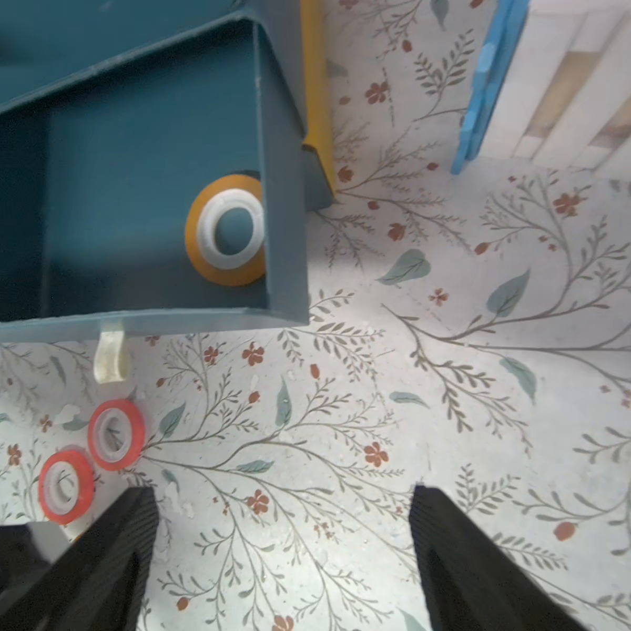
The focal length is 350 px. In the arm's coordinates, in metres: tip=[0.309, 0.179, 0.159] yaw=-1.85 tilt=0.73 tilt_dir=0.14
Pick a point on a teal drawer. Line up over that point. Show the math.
Teal drawer: at (108, 322)
Spot straight below the gripper: (361, 435)
Gap right in the image: about -0.078 m
Gap up in the image: about 0.052 m
Image right, in the arm's axes = (cos(yaw), sin(yaw)) = (cos(-1.85), sin(-1.85)) = (-0.276, -0.961)
Image up, in the arm's axes = (-sin(yaw), cos(yaw)) = (0.961, -0.276)
Move = gap right * image right + gap up * image up = -0.078 * (-0.276, -0.961) + 0.052 * (0.961, -0.276) = (0.071, 0.061) m
Goal = tip + move = (0.309, 0.179) + (0.071, 0.061) = (0.380, 0.240) m
Distance to move = sqrt(0.071^2 + 0.061^2) = 0.094 m
Lined up already (within 0.02 m)? 0.094 >= 0.02, so no
